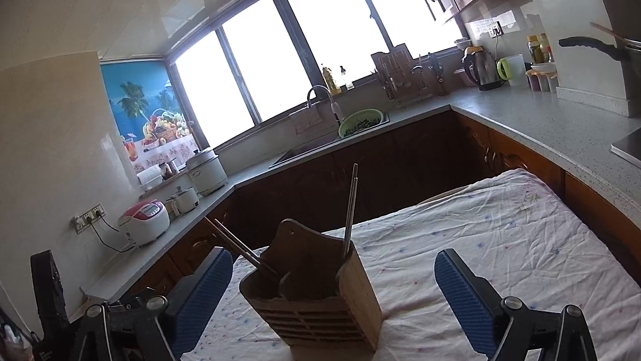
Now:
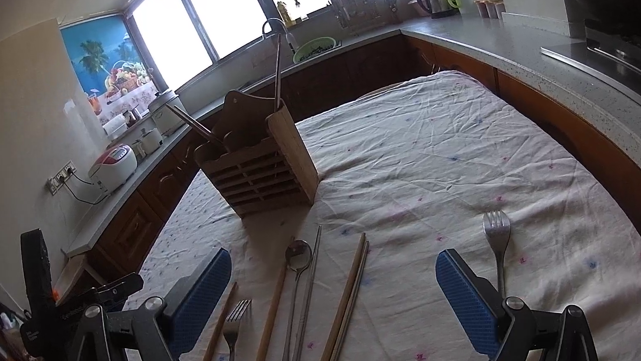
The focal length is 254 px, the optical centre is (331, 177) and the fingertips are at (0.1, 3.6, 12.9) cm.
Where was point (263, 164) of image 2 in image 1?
[326, 317]
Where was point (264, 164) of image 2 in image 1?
[327, 318]
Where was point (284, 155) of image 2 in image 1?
[353, 314]
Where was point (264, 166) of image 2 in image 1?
[327, 319]
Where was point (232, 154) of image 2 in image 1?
[289, 302]
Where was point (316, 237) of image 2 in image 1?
out of view
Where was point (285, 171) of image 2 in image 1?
[351, 326]
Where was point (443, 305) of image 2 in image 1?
out of view
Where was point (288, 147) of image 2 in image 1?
[358, 304]
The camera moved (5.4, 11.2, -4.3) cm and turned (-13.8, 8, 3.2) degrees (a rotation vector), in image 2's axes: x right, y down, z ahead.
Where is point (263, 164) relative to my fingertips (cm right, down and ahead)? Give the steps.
Match in image 1: (326, 317)
Lens distortion: too large to triangulate
Estimated depth ≈ 32.9 cm
Right of the camera ≈ -9.1 cm
Down from the camera ≈ -1.8 cm
Offset = (right, down, depth) - fingertips = (-9.1, -1.8, 32.9) - (0.1, 3.6, 12.9) = (-9.2, -5.4, 20.0) cm
Between the fingers? no
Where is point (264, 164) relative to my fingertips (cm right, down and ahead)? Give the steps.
Match in image 1: (327, 318)
Lens distortion: too large to triangulate
Estimated depth ≈ 32.9 cm
Right of the camera ≈ -8.9 cm
Down from the camera ≈ -1.6 cm
Offset = (right, down, depth) - fingertips = (-8.9, -1.6, 32.9) - (0.1, 3.6, 12.9) = (-9.0, -5.2, 20.0) cm
Between the fingers? no
